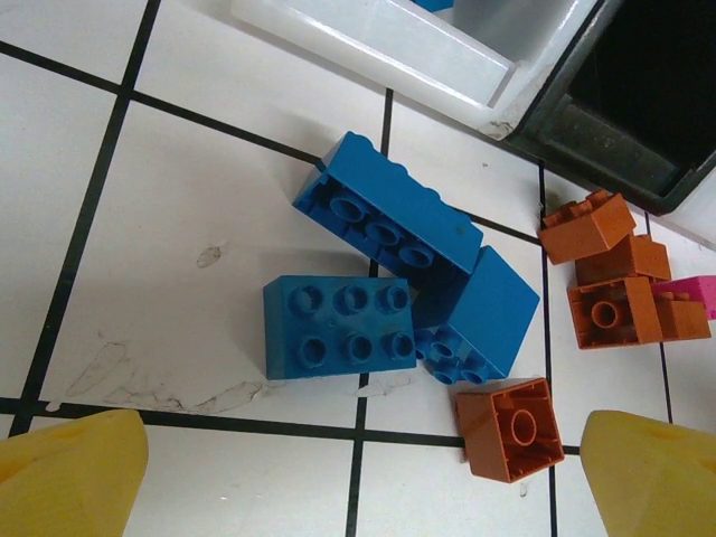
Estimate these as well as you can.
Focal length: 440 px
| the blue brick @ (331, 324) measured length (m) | 0.050 |
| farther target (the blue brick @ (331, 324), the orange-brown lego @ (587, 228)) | orange-brown lego |
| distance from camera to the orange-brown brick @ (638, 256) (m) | 0.213 |
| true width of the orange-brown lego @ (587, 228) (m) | 0.026 |
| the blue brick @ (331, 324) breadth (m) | 0.031 |
